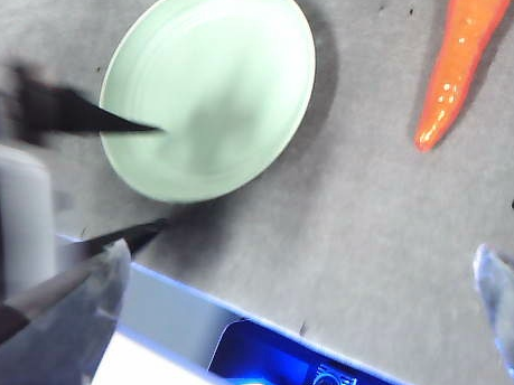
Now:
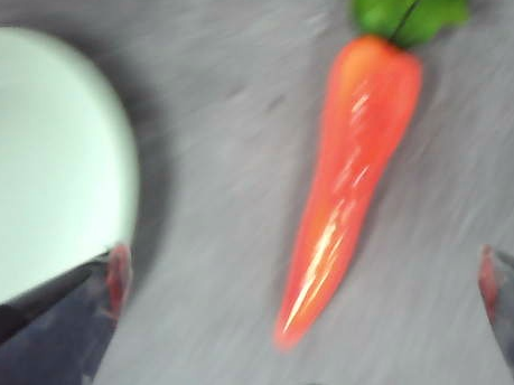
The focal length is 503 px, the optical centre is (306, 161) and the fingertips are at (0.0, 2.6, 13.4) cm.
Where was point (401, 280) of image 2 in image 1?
[503, 115]
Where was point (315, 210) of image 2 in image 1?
[441, 68]
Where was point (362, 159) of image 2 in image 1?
[475, 29]
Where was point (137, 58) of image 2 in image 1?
out of view
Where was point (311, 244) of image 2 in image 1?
[439, 90]
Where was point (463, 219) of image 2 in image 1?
out of view
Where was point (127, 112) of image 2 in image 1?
[308, 25]
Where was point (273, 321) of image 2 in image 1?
[411, 143]
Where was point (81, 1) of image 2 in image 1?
out of view
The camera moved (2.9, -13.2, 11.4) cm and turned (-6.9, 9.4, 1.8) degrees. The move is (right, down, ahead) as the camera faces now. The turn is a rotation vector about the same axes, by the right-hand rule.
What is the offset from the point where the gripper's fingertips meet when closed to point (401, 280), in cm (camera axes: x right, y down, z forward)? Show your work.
Match in image 1: (503, 115)
Lens distortion: small
With the camera's turn undone = (503, 115) rotated by (6.9, -9.4, -1.8) degrees = (413, 52)
Parallax in y = 52 - 280 = -228 px
Pixels from centre = 52 - 161 = -109 px
Depth = (focal length * move down - pixels from centre * move ahead) / parallax = (503 * (-13.2) - (-109) * 11.4) / (-228) = (-6639.6 - (-1242.6)) / (-228) = -5397 / (-228) = 23.7 cm
Right of the camera = (x - centre x) * depth / focal length = (401 - 306) * 23.7 / 503 = 4.5 cm
Down from the camera = (y - centre y) * depth / focal length = (280 - 161) * 23.7 / 503 = 5.6 cm
Offset = (right, down, depth) - fingertips = (4.5, 5.6, 23.7) - (0.0, 2.6, 13.4) = (4.5, 3.0, 10.3) cm
Between the fingers? no
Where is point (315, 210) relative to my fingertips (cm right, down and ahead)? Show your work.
Match in image 1: (441, 68)
Lens distortion: small
With the camera's turn undone = (441, 68) rotated by (6.9, -9.4, -1.8) degrees = (354, 4)
Parallax in y = 4 - 210 = -206 px
Pixels from centre = 4 - 161 = -157 px
Depth = (focal length * move down - pixels from centre * move ahead) / parallax = (503 * (-13.2) - (-157) * 11.4) / (-206) = (-6639.6 - (-1789.8)) / (-206) = -4849.8 / (-206) = 23.5 cm
Right of the camera = (x - centre x) * depth / focal length = (315 - 306) * 23.5 / 503 = 0.4 cm
Down from the camera = (y - centre y) * depth / focal length = (210 - 161) * 23.5 / 503 = 2.3 cm
Offset = (right, down, depth) - fingertips = (0.4, 2.3, 23.5) - (0.0, 2.6, 13.4) = (0.4, -0.3, 10.1) cm
Between the fingers? no
